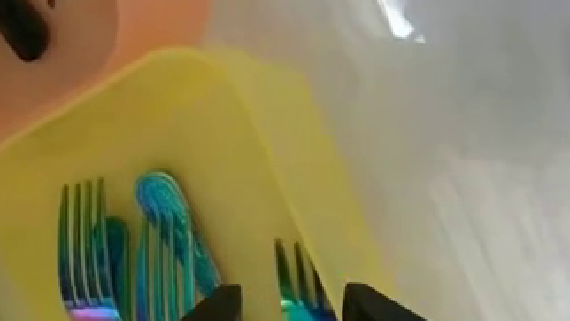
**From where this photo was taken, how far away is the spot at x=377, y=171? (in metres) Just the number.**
0.191

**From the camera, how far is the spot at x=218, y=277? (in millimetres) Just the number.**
216

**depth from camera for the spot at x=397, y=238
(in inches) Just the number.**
7.6

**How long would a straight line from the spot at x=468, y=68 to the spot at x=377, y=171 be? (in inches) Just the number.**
1.6

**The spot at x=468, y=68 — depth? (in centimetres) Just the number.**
17.5

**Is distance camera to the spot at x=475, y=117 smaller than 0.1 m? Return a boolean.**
false

